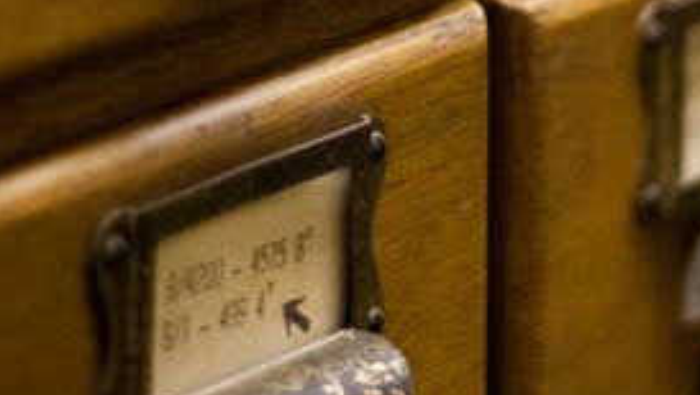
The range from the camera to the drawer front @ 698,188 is 99.0 centimeters.
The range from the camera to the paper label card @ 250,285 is 88.8 centimeters.
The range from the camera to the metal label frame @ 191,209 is 86.7 centimeters.
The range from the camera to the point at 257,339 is 89.2 centimeters.
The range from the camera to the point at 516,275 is 96.2 centimeters.
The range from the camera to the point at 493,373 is 97.0 centimeters.
